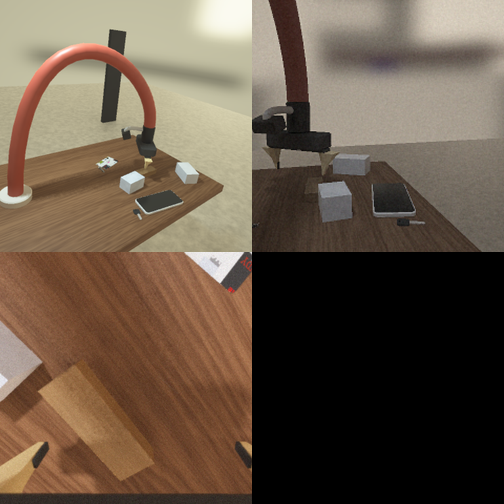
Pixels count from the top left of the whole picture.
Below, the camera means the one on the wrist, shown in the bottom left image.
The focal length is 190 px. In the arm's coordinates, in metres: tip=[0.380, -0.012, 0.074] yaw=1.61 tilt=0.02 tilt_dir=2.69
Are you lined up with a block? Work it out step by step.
Block: pixel (98, 420)
Going straight down, the gripper lands at: (140, 408)
Error right in the image ≈ -0.029 m
Error up in the image ≈ 0.001 m
Image right, in the arm's axes = (cos(yaw), sin(yaw)) = (cos(1.61), sin(1.61)) = (-0.039, 0.999)
Image up, in the arm's axes = (-sin(yaw), cos(yaw)) = (-0.999, -0.039)
Move = error right * image right + error up * image up = -0.029 * (-0.039, 0.999) + 0.001 * (-0.999, -0.039) = (0.000, -0.029) m
Goal = tip + move = (0.380, -0.012) + (0.000, -0.029) = (0.380, -0.041) m
Distance to move = sqrt(0.000^2 + (-0.029)^2) = 0.029 m
Lined up (within 0.02 m)? 0.029 >= 0.02, so no
